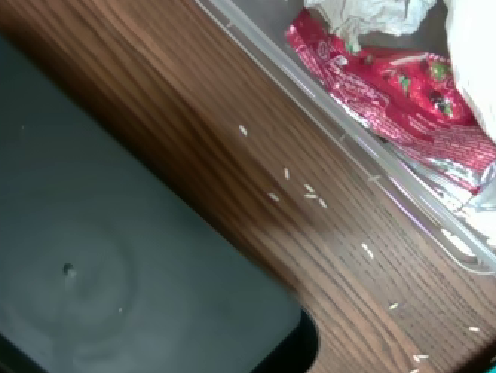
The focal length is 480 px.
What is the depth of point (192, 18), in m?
0.262
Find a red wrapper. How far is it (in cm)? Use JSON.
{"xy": [391, 83], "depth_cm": 23.5}
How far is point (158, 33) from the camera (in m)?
0.264
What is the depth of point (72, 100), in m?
0.271
